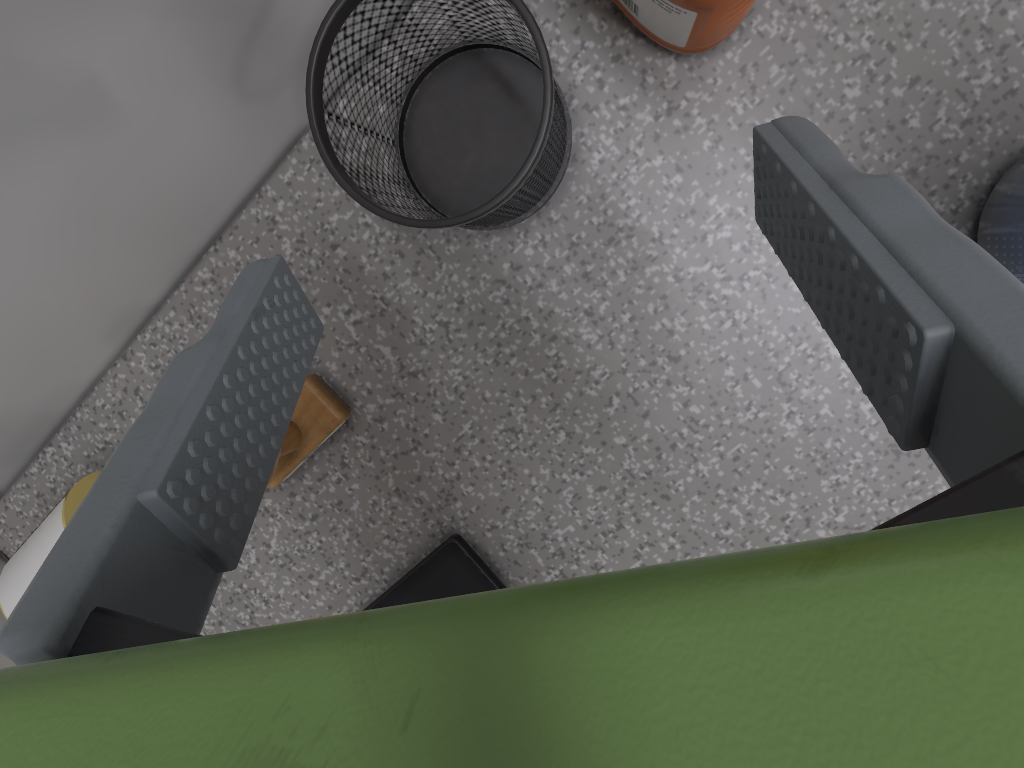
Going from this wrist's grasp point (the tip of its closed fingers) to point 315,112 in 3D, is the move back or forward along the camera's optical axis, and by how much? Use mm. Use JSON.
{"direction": "forward", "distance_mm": 66}

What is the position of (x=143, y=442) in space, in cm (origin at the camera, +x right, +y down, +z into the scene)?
(-5.9, 0.9, 10.1)

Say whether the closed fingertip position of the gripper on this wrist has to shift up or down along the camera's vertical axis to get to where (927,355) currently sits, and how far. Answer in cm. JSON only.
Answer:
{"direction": "down", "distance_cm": 2.9}

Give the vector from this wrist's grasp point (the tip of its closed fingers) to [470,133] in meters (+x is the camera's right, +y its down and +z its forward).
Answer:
(-0.020, -0.084, 0.150)

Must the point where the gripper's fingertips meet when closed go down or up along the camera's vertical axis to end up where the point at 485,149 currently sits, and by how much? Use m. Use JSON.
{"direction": "up", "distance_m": 0.076}

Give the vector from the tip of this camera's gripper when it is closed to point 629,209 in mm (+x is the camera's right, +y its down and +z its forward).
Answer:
(54, -48, 150)

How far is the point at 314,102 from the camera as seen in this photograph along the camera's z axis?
0.208 m

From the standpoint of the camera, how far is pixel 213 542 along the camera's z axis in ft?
0.337

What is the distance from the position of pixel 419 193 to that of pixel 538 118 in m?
0.065

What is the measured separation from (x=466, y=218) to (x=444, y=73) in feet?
0.395

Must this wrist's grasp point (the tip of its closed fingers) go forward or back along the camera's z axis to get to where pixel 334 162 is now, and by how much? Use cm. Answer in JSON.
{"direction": "forward", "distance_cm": 7.0}

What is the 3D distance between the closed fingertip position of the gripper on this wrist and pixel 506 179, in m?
0.165

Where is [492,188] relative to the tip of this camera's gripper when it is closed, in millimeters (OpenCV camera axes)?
(-10, -59, 154)

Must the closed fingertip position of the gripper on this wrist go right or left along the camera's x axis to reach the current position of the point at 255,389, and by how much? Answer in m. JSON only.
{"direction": "left", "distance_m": 0.050}

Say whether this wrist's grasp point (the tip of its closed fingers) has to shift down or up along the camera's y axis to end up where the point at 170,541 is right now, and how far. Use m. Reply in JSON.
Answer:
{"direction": "down", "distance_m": 0.057}

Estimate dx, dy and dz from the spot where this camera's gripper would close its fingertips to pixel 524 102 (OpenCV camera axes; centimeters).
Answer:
(0.5, -9.5, 14.3)

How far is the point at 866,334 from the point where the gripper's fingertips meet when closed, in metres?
0.077

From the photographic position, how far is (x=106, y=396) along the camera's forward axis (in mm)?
359

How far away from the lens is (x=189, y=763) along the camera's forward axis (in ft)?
0.152

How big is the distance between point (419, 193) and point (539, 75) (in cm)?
7.6
